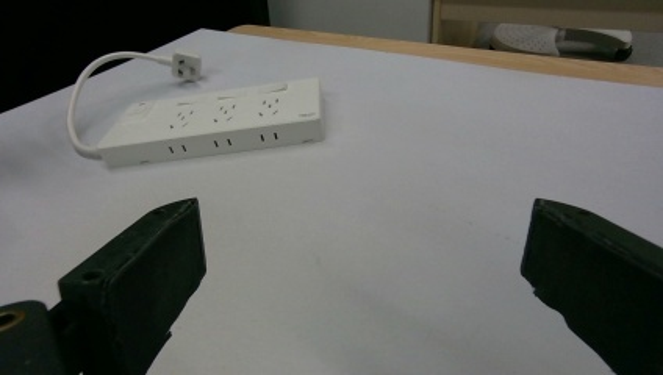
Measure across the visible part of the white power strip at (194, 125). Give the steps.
True span ≈ 21.3 cm
Endpoints: (104, 137), (321, 109)
Span in the image = √((321 - 104)² + (137 - 109)²) = 219 px
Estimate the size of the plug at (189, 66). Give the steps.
True span ≈ 3.4 cm
Endpoints: (173, 63), (200, 68)
Span in the image = √((200 - 173)² + (68 - 63)²) = 27 px
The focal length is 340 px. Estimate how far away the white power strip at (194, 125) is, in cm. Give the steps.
Depth = focal length × true span / span in the image = 340 × 21.3 / 219 = 33.1 cm
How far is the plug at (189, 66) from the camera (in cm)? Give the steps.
Depth = focal length × true span / span in the image = 340 × 3.4 / 27 = 42.8 cm
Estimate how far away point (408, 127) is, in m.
0.314
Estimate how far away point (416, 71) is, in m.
0.396
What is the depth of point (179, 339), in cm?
18.8
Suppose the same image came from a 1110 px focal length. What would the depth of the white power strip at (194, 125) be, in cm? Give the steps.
Depth = focal length × true span / span in the image = 1110 × 21.3 / 219 = 108.0 cm
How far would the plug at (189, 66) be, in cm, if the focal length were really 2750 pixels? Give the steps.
Depth = focal length × true span / span in the image = 2750 × 3.4 / 27 = 346.3 cm
